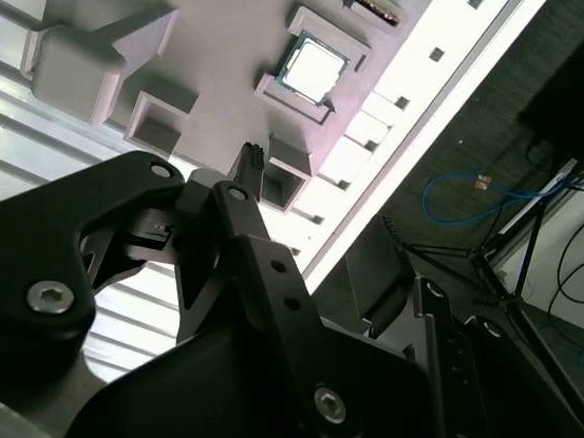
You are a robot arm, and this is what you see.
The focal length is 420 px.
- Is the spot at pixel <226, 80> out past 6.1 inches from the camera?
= yes
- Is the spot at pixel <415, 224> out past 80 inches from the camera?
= no
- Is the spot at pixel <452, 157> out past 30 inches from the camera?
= yes
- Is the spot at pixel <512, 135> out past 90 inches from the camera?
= no
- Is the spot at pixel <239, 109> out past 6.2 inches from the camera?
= yes
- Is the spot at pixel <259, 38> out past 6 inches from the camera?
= yes
